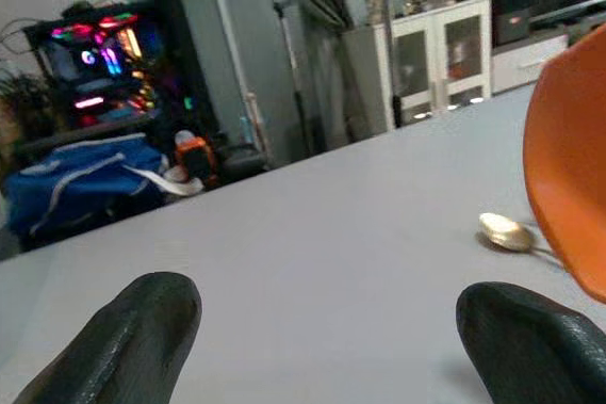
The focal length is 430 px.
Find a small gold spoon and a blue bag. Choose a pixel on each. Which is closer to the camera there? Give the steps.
Small gold spoon: at (504, 230), depth ≈ 41.8 cm
Blue bag: at (89, 187), depth ≈ 81.3 cm
Depths: 41.8 < 81.3
Closer: small gold spoon
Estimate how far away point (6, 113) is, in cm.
113.0
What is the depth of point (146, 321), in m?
0.075
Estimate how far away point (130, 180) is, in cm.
85.5
